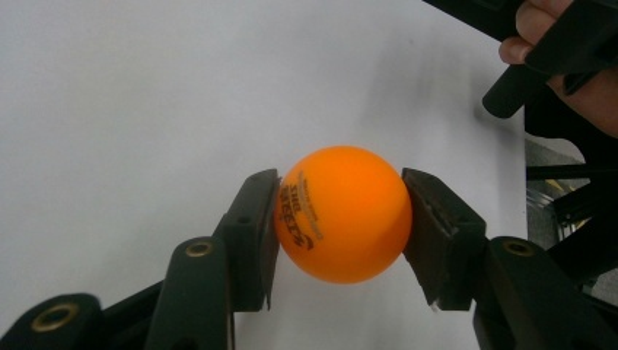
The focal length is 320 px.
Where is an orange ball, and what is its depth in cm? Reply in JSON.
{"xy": [343, 213], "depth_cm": 6.9}
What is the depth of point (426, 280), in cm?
7.5
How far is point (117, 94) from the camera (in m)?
0.164
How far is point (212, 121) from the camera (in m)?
0.172
